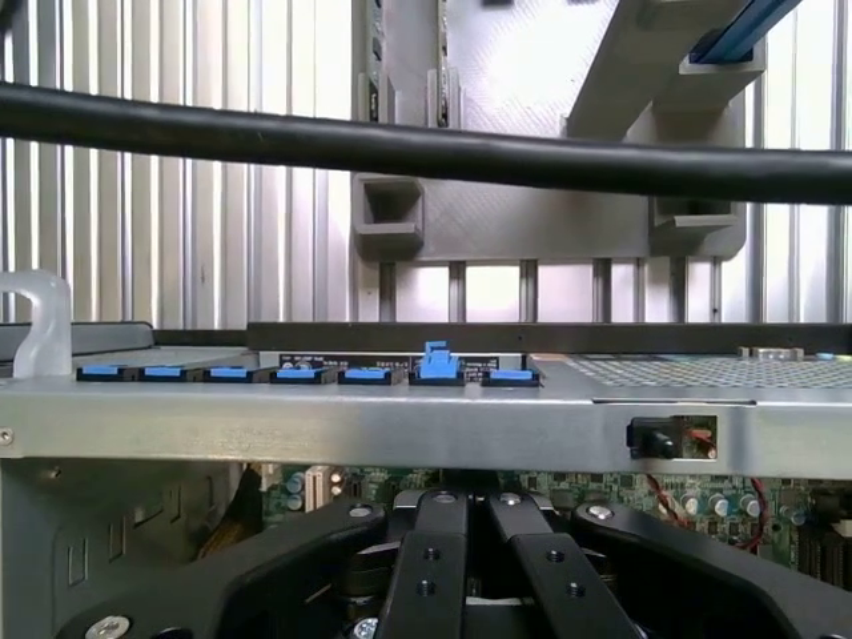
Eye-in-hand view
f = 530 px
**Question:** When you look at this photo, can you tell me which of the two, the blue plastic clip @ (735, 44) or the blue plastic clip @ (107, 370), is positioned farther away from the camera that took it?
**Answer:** the blue plastic clip @ (735, 44)

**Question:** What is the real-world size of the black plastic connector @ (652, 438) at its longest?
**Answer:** 0.5 inches

